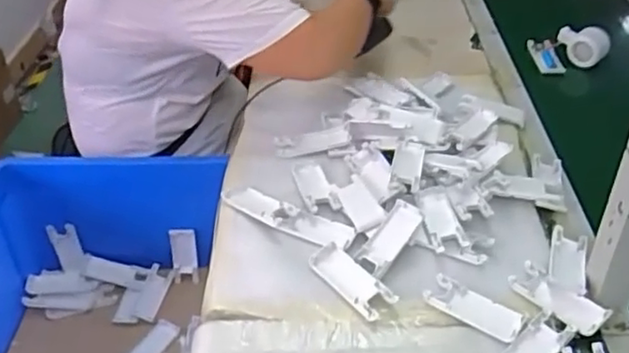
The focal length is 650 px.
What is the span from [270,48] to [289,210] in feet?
0.789

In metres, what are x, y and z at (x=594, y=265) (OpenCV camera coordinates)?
(0.295, 0.094, 0.678)

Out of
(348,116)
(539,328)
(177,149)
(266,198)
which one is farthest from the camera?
(177,149)

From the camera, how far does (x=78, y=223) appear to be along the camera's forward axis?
1030 millimetres

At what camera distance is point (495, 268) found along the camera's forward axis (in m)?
0.730

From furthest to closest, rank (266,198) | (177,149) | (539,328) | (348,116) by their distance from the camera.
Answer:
(177,149) → (348,116) → (266,198) → (539,328)

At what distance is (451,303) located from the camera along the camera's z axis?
2.271 feet

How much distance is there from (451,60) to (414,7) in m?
0.219

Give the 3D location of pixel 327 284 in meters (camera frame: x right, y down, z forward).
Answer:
(0.015, 0.116, 0.711)

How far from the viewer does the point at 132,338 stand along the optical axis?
3.290 feet

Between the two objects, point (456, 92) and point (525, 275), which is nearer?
point (525, 275)

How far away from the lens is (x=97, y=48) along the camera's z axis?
0.963 meters

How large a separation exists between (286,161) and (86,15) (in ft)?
1.232

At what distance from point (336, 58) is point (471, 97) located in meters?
0.230

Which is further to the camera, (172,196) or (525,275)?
(172,196)

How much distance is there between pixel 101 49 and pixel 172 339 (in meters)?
0.442

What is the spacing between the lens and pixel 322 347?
25.94 inches

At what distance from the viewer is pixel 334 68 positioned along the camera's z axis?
36.19 inches

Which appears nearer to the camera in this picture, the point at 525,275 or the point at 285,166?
the point at 525,275

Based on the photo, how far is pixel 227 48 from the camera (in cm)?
89.3

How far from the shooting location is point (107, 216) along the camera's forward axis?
102.3cm

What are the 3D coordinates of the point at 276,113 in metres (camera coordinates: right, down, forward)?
(-0.058, -0.096, 0.994)

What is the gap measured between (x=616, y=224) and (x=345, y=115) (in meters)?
0.418
